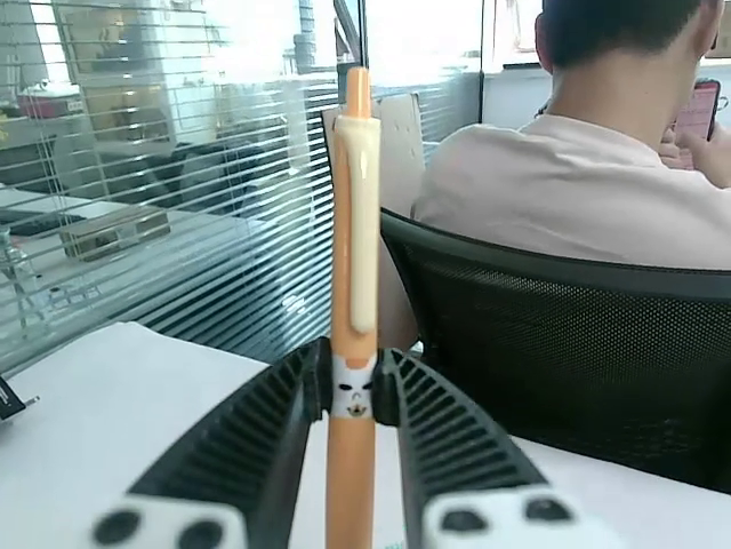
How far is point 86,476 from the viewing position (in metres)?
0.460

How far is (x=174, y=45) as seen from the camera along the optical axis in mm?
883

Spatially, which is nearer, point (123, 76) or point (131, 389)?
point (131, 389)

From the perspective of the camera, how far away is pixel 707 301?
415mm

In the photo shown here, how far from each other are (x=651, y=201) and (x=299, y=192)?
88.7 cm

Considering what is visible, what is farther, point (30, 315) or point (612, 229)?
point (30, 315)

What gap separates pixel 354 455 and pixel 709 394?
0.486m

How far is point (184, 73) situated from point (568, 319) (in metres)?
0.780

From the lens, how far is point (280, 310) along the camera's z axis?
1.199 meters

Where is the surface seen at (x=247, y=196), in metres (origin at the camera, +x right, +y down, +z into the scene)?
(-0.270, -0.165, 1.078)

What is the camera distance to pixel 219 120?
99.4cm

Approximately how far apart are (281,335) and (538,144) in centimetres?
84.7

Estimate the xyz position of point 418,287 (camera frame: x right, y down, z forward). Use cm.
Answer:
(4.7, 1.4, 57.6)

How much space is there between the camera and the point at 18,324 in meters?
0.689

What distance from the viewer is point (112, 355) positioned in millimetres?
638

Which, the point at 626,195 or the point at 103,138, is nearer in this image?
the point at 626,195

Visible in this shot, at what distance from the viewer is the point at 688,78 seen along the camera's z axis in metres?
0.513

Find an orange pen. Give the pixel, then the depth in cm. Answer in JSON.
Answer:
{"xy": [355, 206], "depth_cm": 12.6}
